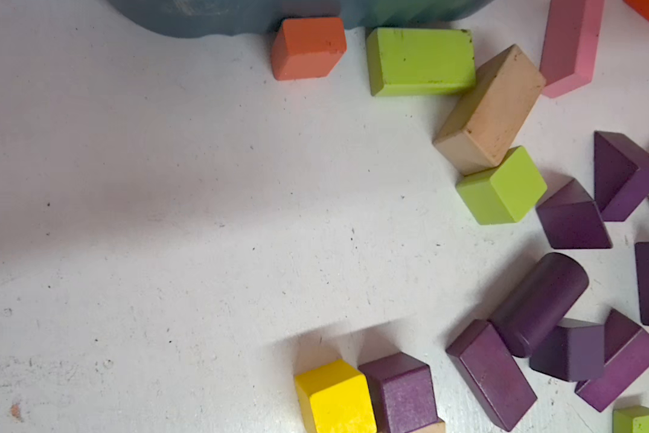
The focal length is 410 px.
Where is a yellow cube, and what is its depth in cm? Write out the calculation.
Location: (330, 388)
Opposite edges: (304, 419), (369, 395)
Apparent size = √((369 - 304)² + (419 - 395)²) = 69 px
Actual size ≈ 3.2 cm
Depth = focal length × actual size / apparent size = 410 × 3.2 / 69 = 19.0 cm
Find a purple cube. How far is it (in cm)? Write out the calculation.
Location: (399, 375)
Opposite edges: (372, 403), (432, 383)
Apparent size = √((432 - 372)² + (403 - 383)²) = 63 px
Actual size ≈ 3.2 cm
Depth = focal length × actual size / apparent size = 410 × 3.2 / 63 = 20.8 cm
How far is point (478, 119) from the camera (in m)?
0.213
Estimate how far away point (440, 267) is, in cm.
24.0
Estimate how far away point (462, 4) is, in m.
0.202
